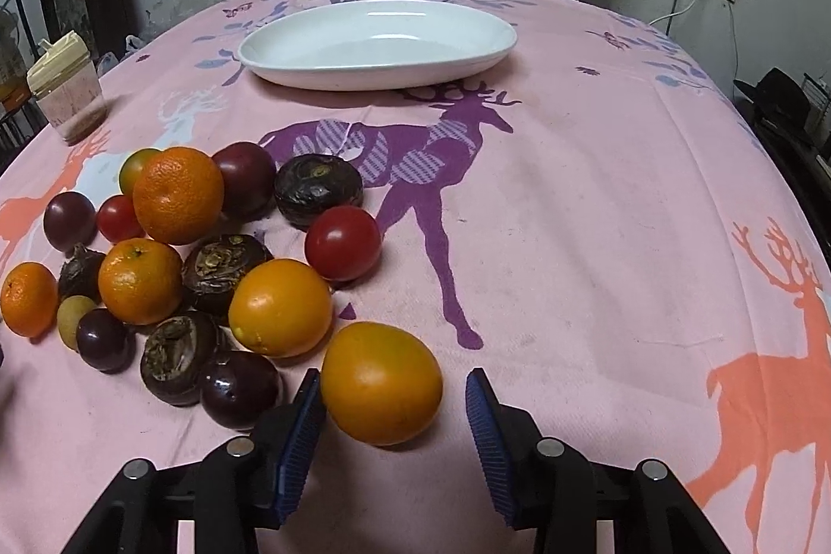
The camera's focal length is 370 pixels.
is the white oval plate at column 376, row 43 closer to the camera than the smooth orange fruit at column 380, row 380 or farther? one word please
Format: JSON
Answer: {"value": "farther"}
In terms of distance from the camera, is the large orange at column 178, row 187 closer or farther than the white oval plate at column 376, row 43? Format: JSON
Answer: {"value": "closer"}
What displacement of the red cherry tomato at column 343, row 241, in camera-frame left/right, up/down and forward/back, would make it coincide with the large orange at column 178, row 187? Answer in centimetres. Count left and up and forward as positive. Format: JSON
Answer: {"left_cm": 7.0, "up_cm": 2.4, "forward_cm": -1.2}
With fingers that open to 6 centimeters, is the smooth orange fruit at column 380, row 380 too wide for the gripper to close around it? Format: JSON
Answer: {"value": false}
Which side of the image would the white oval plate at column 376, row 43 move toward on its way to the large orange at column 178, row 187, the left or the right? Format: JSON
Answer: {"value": "left"}
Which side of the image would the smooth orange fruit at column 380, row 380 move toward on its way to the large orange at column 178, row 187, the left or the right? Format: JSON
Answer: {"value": "left"}
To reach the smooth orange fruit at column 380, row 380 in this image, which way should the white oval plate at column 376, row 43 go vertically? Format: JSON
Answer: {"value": "down"}
